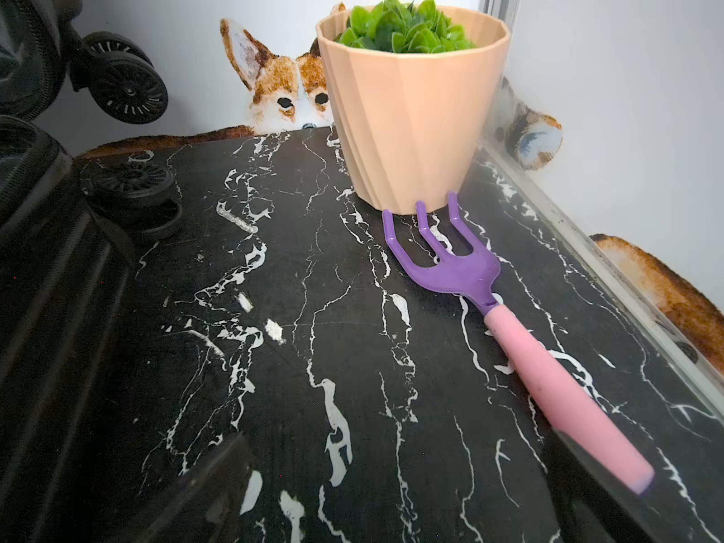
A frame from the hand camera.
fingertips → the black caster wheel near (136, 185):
275 mm
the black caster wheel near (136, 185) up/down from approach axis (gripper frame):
up 40 mm
